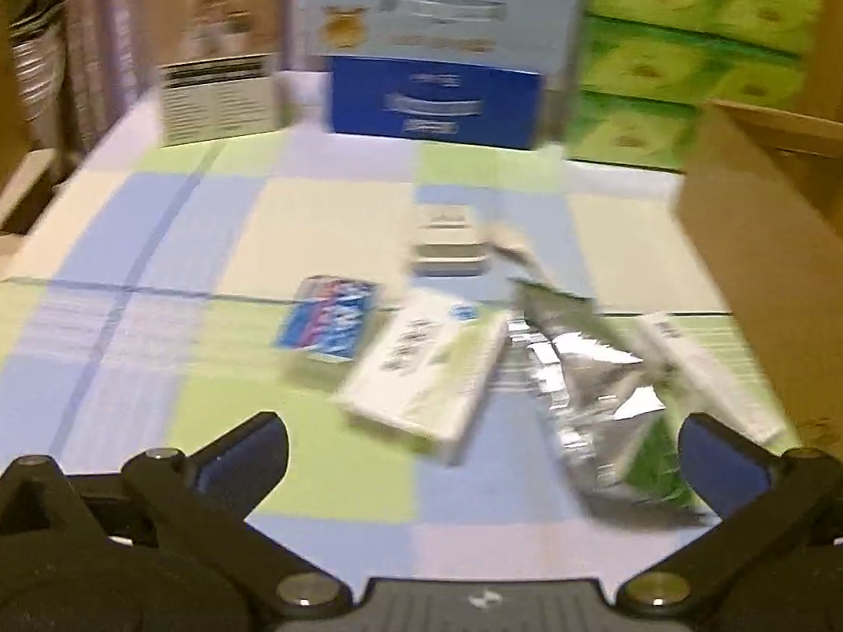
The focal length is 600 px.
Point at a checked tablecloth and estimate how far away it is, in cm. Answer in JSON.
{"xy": [169, 258], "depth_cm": 42.7}
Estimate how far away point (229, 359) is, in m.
0.361
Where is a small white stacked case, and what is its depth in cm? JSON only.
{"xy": [445, 242], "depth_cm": 44.7}
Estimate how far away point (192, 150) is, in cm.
55.5
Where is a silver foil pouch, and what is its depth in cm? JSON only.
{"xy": [589, 394], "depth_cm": 33.8}
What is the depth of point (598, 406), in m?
0.330
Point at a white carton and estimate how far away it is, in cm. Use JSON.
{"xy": [217, 46], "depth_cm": 51.6}
